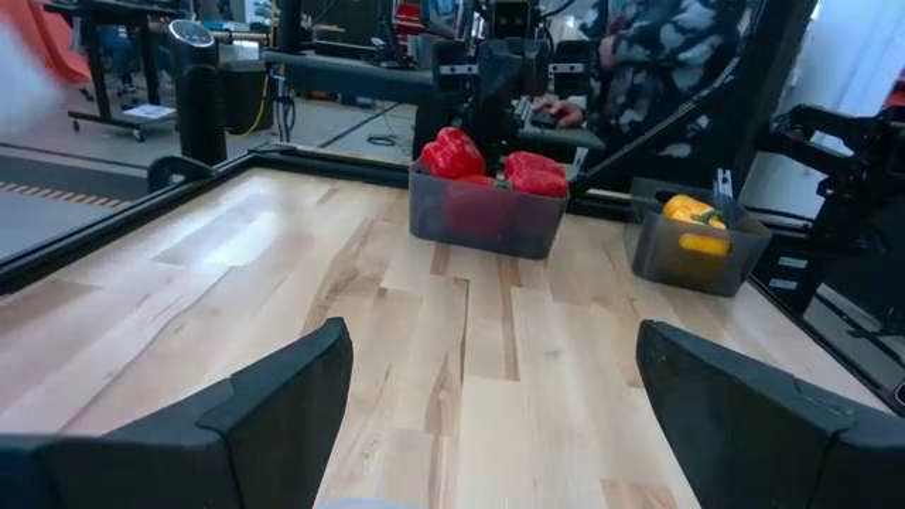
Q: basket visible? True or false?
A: true
